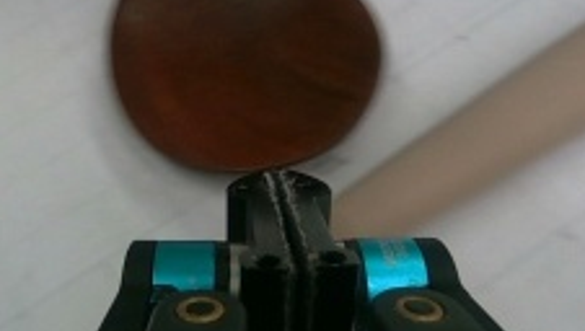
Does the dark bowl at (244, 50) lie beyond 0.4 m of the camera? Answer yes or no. no
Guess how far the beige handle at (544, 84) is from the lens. 15.1 cm
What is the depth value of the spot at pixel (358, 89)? 14.7 cm
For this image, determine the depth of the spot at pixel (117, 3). 17.2 cm
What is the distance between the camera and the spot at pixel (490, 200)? 14.3 cm
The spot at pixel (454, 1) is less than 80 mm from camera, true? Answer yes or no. no
